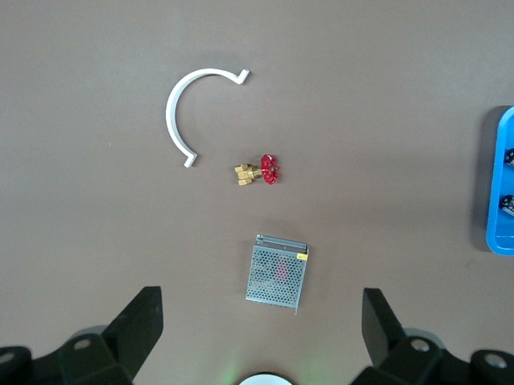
> how much to move the arm left or right and up or down so it lines up with the red-wheeled brass valve @ [259, 171]
Roughly 3.4 centimetres left and 3.5 centimetres up.
> What is the remaining forward travel for the fingers to reach the red-wheeled brass valve @ [259, 171]?
Roughly 44.5 centimetres ahead of the tips.
